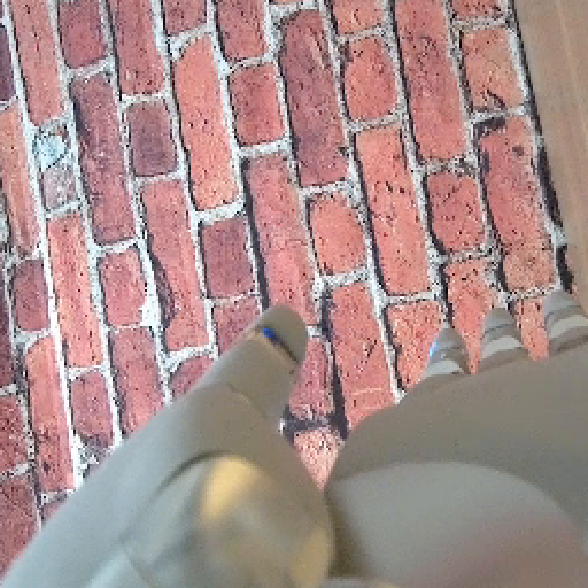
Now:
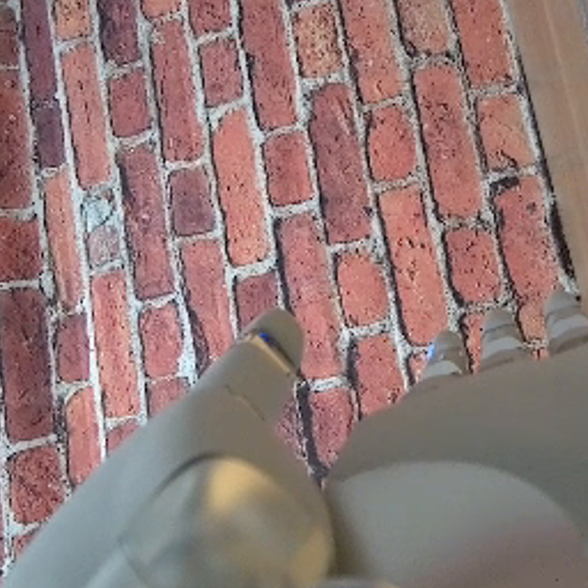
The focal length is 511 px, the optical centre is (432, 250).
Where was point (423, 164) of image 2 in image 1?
[403, 102]
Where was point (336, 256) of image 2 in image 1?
[309, 200]
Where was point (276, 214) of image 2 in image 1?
[244, 154]
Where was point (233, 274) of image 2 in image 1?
[198, 218]
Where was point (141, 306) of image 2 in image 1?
[100, 251]
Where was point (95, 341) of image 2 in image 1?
[53, 287]
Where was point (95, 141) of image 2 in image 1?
[46, 71]
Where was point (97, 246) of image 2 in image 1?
[52, 187]
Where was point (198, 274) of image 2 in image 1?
[161, 217]
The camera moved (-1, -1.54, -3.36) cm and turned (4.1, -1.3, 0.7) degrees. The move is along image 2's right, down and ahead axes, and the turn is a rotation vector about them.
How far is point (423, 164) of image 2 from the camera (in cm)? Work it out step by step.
Match in image 1: (403, 102)
Lens distortion: small, but non-square pixels can throw off triangulation
Depth ≈ 63.1 cm
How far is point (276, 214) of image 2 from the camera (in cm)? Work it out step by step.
Match in image 1: (244, 154)
Lens distortion: small, but non-square pixels can throw off triangulation
Depth ≈ 64.9 cm
